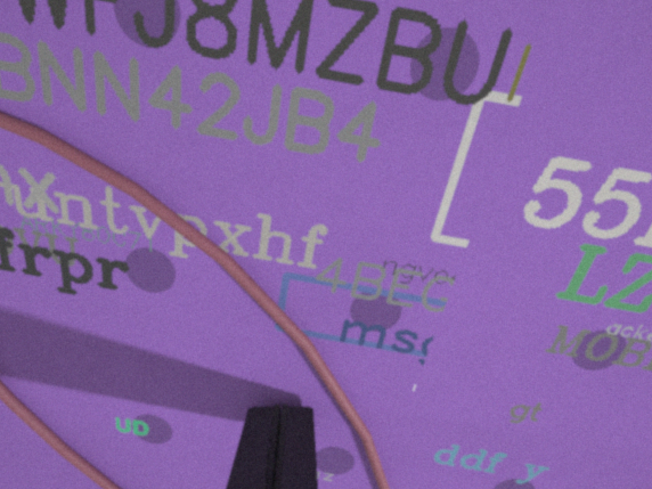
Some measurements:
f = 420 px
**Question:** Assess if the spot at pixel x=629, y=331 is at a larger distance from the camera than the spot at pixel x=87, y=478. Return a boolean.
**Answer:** False

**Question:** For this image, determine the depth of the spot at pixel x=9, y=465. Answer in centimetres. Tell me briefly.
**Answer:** 12.8 centimeters or so.

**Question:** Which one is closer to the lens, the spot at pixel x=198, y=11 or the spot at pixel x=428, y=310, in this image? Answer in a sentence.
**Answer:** The spot at pixel x=198, y=11 is closest.

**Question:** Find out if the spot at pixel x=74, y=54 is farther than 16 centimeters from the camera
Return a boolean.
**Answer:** False

